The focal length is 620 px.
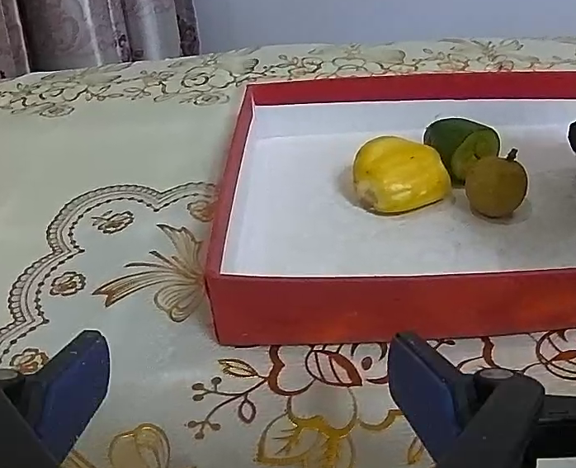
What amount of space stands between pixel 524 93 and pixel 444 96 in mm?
52

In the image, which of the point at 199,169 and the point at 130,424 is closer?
the point at 130,424

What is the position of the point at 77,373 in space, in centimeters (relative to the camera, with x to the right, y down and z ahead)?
(-4.2, 2.9, 11.9)

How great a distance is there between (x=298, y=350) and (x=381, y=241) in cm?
7.3

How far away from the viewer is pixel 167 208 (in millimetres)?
318

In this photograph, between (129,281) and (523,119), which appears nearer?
(129,281)

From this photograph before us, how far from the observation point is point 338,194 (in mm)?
310

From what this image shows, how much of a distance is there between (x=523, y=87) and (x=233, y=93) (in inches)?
8.00

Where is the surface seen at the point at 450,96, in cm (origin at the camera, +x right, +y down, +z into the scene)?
(9.9, -8.2, 36.1)

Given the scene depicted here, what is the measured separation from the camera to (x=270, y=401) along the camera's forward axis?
0.682 feet

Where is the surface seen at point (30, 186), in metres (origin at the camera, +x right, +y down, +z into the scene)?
(-0.155, -0.028, 0.349)

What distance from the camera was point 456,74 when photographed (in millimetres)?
356

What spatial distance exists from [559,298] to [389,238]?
3.48 inches

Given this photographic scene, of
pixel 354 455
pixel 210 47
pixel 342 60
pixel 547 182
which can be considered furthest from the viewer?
pixel 210 47

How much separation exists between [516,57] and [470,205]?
0.836 feet

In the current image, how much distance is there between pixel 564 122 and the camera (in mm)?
357

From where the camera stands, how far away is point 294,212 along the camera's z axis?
302 millimetres

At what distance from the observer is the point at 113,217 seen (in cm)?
31.6

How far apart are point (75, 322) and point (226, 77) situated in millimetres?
273

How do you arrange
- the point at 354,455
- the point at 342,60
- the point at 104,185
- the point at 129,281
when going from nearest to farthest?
the point at 354,455 → the point at 129,281 → the point at 104,185 → the point at 342,60

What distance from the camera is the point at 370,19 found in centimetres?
110.5

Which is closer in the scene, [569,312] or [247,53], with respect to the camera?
[569,312]

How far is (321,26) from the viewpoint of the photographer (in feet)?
3.77
